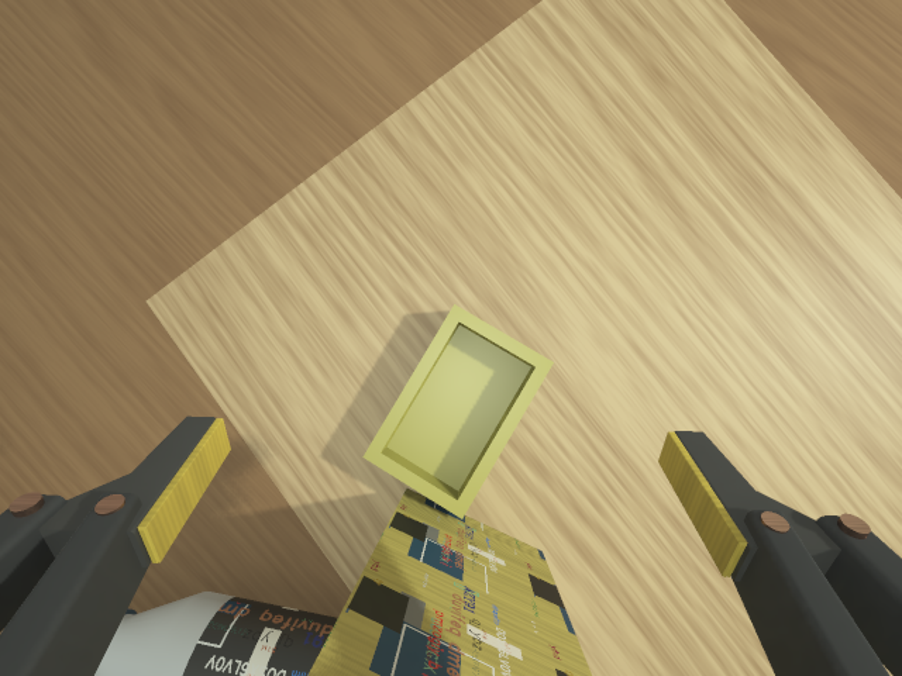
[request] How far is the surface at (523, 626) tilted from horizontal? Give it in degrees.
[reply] 90 degrees
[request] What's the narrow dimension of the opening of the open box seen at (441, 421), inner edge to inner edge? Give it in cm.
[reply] 4 centimeters
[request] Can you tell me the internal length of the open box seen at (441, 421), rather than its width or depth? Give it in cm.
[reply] 8 centimeters
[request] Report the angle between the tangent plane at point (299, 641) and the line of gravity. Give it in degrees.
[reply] 23 degrees
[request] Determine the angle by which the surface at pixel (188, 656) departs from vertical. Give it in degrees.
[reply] 51 degrees
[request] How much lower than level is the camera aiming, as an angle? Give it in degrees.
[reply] 85 degrees
